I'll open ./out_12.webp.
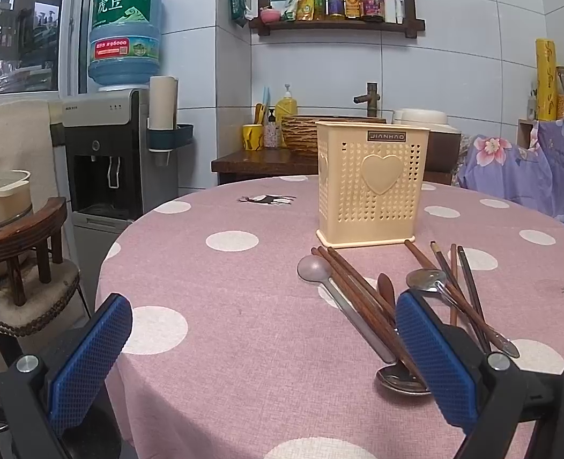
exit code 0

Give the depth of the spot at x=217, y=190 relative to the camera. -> The depth is 689 millimetres.
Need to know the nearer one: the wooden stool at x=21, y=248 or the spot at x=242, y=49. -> The wooden stool at x=21, y=248 is nearer the lens.
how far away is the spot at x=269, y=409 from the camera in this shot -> Close to 185 millimetres.
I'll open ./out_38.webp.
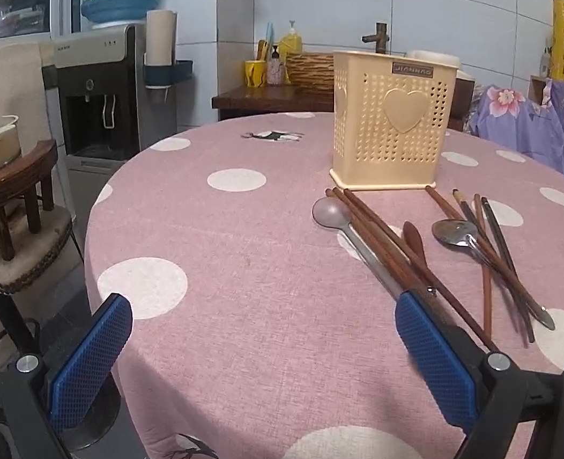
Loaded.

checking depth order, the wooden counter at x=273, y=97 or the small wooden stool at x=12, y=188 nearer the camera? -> The closer one is the small wooden stool.
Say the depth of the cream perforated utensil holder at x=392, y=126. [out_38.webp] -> The camera is 337 millimetres from the cream perforated utensil holder at x=392, y=126.
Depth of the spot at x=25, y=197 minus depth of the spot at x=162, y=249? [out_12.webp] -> by 86 millimetres
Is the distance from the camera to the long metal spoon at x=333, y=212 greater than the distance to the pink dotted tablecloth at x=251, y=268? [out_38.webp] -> yes
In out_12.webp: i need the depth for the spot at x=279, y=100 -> Estimated at 1394 millimetres.
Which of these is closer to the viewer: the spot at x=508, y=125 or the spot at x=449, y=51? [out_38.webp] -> The spot at x=508, y=125 is nearer the lens.
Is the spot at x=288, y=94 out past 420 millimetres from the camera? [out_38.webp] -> yes
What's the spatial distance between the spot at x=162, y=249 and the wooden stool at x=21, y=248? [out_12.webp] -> Straight line: 241 millimetres.
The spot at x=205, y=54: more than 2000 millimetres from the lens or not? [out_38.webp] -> no
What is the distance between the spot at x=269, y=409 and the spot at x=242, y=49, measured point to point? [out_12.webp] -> It comes to 1370 millimetres.
